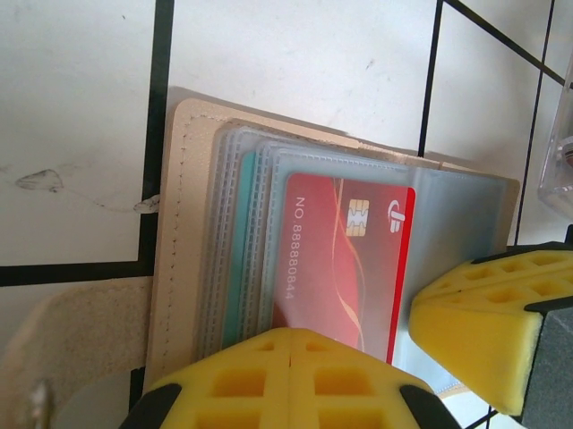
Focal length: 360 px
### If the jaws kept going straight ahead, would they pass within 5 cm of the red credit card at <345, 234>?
Yes

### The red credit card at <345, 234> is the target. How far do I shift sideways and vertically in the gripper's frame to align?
Right 1.6 cm, up 2.3 cm

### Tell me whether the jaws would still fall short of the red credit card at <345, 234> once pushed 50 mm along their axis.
No

